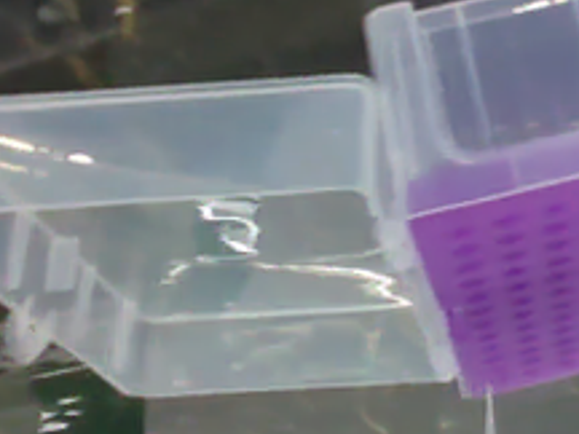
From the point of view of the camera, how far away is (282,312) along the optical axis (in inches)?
13.13

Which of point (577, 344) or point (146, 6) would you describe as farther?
point (577, 344)

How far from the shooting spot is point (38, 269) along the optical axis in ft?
0.917

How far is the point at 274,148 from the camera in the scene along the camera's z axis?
0.219 meters

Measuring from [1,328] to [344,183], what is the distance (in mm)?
158

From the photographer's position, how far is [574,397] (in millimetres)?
503

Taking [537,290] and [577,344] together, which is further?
[577,344]

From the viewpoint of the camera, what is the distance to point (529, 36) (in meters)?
0.221

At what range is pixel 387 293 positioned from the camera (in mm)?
326

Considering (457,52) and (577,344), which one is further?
(577,344)

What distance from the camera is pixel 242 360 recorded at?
333 millimetres

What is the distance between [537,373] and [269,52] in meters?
0.120

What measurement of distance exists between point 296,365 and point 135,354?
4.2 centimetres

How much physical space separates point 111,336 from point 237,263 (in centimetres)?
3.5

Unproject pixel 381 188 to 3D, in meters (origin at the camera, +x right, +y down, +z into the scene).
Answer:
(0.016, -0.005, 0.213)

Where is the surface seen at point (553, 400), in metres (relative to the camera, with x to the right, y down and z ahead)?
(0.109, 0.077, 0.497)

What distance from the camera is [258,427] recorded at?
1.519 ft

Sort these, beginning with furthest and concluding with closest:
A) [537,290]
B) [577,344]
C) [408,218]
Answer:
[577,344] → [537,290] → [408,218]

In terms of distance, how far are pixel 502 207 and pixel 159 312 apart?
0.145 m

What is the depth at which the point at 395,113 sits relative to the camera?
220 millimetres

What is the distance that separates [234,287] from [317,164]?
119 millimetres

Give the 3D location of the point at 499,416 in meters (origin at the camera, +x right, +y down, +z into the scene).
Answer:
(0.089, 0.085, 0.512)

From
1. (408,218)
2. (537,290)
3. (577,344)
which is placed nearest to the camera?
(408,218)
